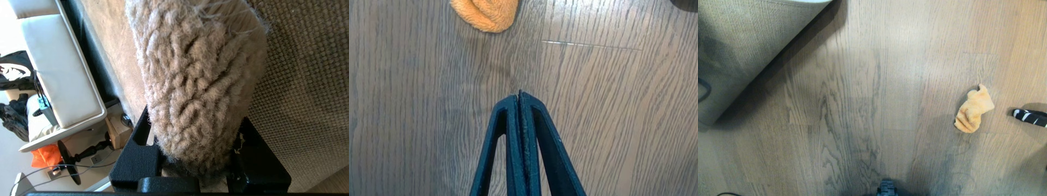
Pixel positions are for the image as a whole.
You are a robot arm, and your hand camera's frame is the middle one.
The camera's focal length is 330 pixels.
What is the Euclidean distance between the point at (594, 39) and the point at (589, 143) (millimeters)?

141

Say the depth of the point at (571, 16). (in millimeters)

405

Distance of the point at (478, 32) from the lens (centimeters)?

40.3

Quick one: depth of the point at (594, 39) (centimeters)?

41.5

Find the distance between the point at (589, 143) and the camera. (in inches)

18.0

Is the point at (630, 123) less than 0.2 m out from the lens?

no

